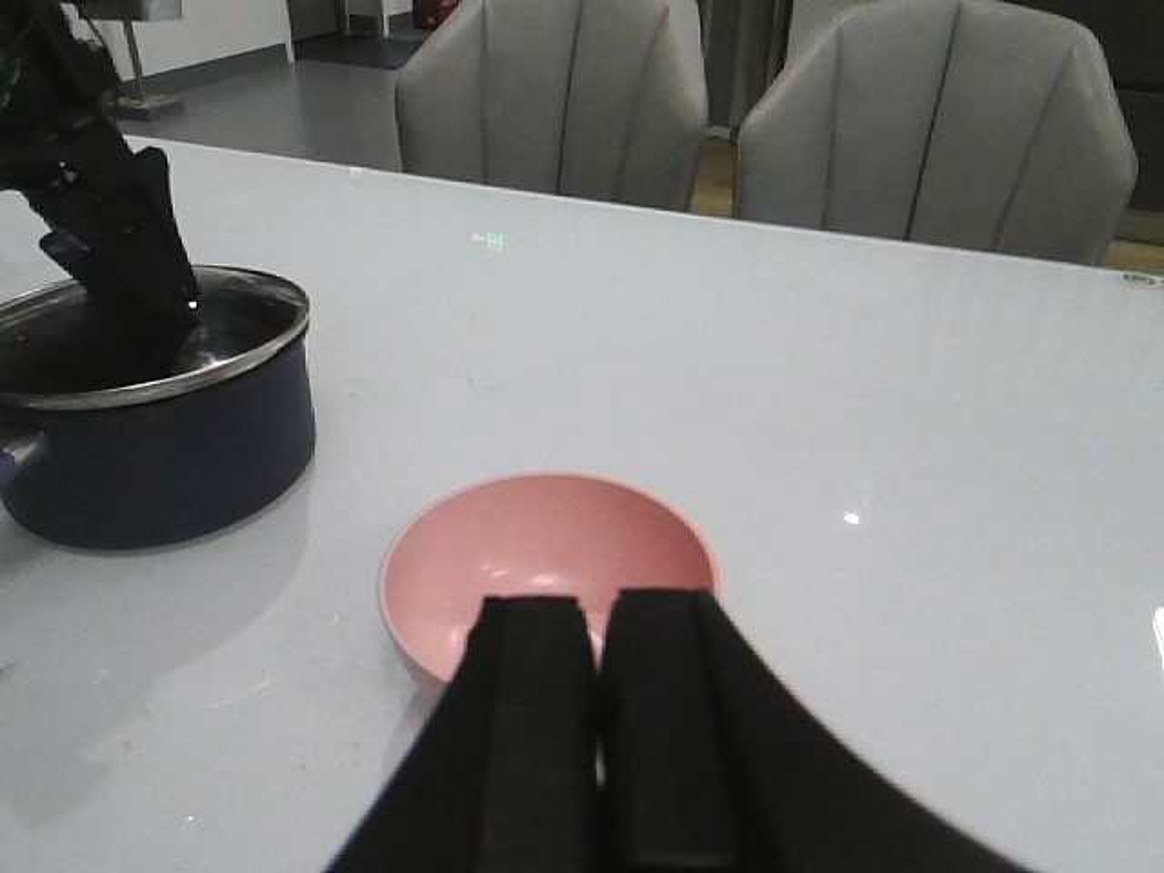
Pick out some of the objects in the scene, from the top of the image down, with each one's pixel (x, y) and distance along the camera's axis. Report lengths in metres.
1. gray upholstered chair: [604, 100], 1.355 m
2. gray upholstered chair: [970, 124], 1.185 m
3. pink bowl: [588, 539], 0.416 m

